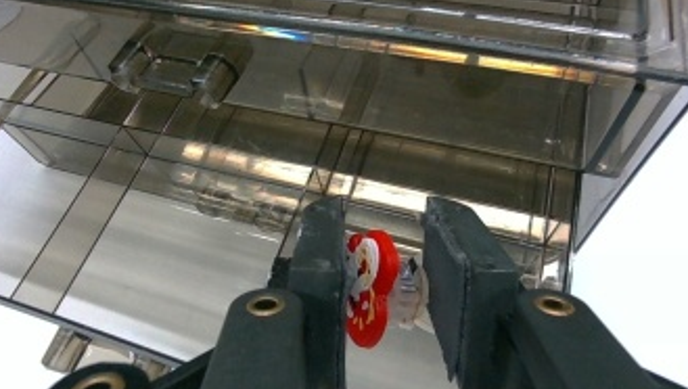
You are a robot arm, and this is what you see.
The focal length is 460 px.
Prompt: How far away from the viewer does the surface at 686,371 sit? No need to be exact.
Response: 15 centimeters

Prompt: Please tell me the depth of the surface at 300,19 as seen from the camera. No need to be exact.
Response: 10 centimeters

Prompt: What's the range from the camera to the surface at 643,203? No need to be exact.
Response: 19 centimeters

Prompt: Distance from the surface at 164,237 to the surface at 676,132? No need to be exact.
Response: 23 centimeters

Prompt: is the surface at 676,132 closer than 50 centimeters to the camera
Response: yes

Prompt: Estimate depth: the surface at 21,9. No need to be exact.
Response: 13 centimeters

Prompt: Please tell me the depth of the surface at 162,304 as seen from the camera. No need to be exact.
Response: 18 centimeters

